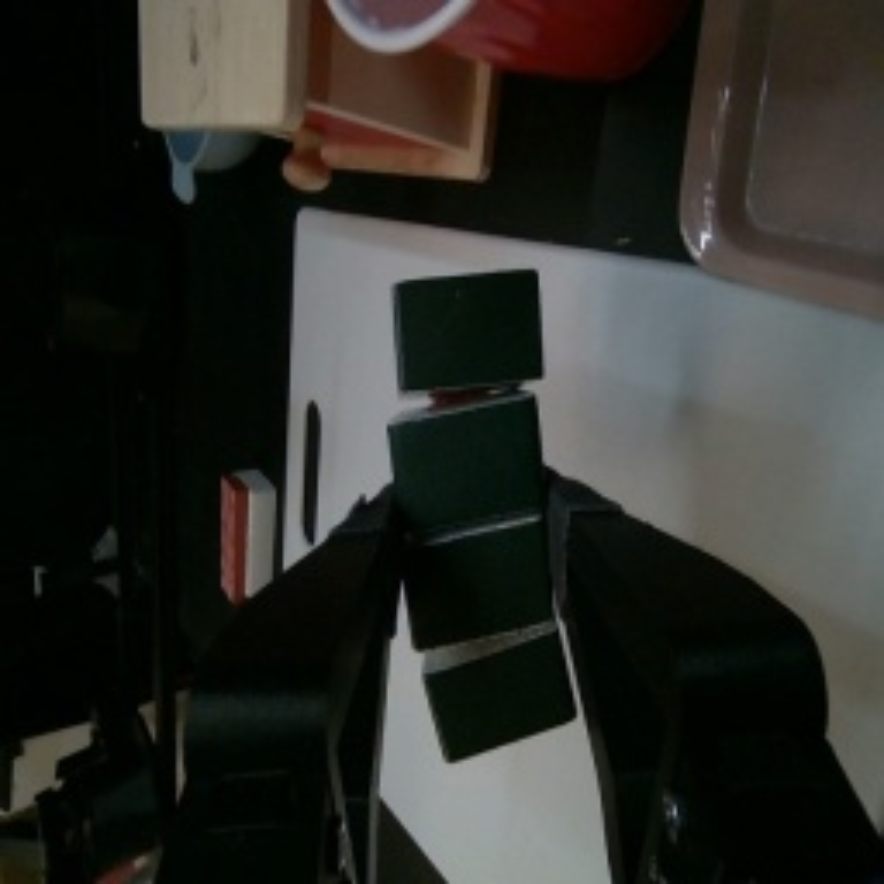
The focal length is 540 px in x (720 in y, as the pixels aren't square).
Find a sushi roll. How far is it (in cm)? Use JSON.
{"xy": [467, 340], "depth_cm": 13.0}
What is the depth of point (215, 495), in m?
0.50
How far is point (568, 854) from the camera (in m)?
0.25
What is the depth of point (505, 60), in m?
0.18
